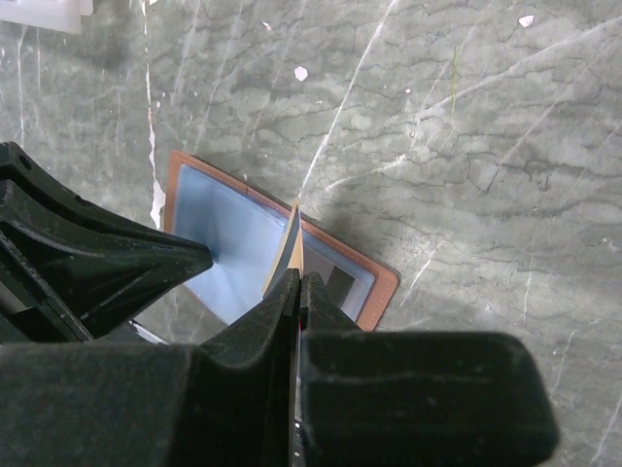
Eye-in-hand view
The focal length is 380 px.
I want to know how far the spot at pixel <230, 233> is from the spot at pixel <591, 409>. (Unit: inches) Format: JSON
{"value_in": 7.9}

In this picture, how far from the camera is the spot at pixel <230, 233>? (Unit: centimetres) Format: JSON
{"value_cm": 23.5}

